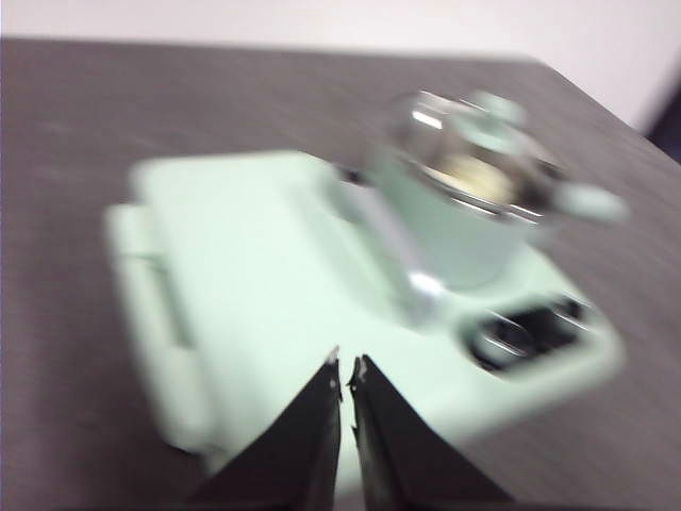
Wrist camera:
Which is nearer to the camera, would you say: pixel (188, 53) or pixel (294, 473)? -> pixel (294, 473)
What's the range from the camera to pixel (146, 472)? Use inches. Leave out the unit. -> 12.0
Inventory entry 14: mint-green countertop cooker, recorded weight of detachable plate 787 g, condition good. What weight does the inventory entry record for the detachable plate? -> The inventory entry records a weight of 787 g for the detachable plate.
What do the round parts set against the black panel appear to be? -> Control knobs
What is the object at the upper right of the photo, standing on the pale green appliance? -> A lidded pot
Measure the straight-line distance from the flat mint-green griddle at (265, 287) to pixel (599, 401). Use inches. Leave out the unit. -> 12.8
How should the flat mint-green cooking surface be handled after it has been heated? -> It should be left to cool completely before it is touched or cleaned.
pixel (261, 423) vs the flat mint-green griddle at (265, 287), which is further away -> flat mint-green griddle at (265, 287)
